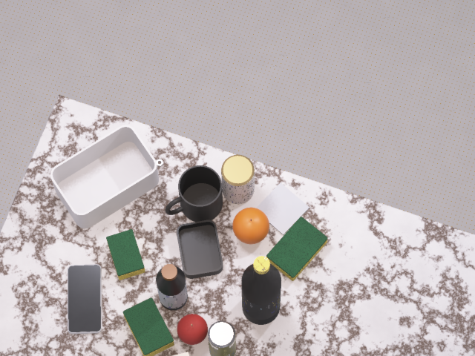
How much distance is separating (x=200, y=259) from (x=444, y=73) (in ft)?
4.15

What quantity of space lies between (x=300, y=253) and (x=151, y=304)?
31.6 centimetres

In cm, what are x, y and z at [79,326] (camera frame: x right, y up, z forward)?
(-31.5, -29.6, 340.6)

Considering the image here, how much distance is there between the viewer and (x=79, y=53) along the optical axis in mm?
4497

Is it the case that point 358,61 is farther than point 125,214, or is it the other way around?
point 358,61

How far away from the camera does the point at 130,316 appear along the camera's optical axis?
338.0cm

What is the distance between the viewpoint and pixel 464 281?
135.36 inches

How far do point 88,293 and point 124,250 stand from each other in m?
0.11

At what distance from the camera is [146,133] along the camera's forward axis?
11.646ft

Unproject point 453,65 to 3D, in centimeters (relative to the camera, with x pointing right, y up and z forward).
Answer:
(56.4, 29.4, 447.6)

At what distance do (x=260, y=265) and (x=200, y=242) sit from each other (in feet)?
1.15

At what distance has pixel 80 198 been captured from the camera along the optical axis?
3.50 meters

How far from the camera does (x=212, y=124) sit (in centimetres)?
442.8

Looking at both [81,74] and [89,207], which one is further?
[81,74]

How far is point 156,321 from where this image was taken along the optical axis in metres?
3.38

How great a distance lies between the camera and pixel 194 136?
441.7 centimetres
